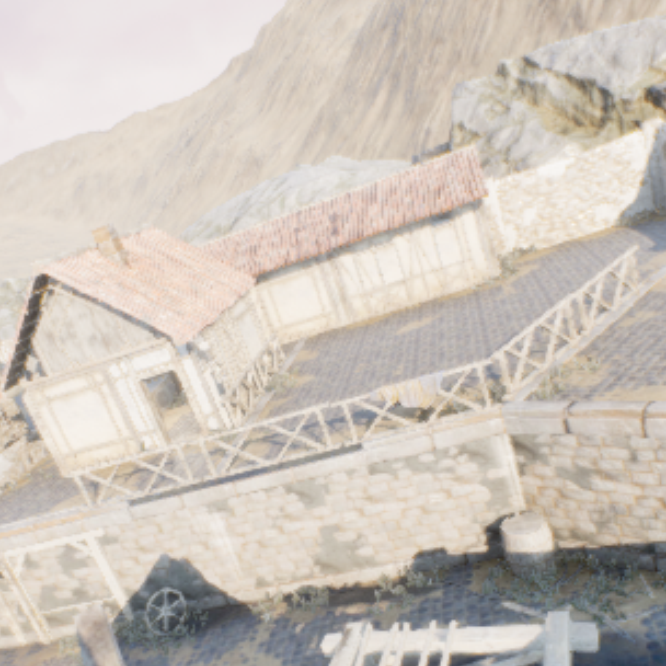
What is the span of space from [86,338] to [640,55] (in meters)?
24.6

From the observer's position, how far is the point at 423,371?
1914cm

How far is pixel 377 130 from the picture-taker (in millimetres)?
71432

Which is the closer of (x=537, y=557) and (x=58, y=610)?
(x=537, y=557)

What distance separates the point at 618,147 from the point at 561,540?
18.1m

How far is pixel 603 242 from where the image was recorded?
26.7m

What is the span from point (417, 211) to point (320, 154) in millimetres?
58421

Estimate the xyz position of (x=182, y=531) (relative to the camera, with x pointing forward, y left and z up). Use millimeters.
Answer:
(16415, 3693, -4901)

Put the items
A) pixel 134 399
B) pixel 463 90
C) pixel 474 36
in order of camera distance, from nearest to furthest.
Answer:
pixel 134 399
pixel 463 90
pixel 474 36

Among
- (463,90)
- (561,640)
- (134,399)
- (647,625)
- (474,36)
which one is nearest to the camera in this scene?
(561,640)

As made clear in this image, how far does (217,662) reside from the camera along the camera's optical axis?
48.0 feet

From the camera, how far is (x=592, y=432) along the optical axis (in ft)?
43.6

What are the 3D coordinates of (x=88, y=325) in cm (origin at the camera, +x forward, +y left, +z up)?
(1911, 673, 11)

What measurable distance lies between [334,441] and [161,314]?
19.7 feet

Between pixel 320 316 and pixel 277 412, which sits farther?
pixel 320 316

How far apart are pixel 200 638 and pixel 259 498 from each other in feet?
12.3

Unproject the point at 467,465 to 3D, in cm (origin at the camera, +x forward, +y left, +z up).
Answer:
(1500, -287, -293)

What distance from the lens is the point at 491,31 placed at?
6206 centimetres

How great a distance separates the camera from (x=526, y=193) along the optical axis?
2884cm

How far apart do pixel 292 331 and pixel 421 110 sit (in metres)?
42.3

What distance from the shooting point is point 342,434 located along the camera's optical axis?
16.5 meters

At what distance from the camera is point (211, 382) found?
19.0 m

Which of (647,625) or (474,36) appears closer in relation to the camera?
(647,625)
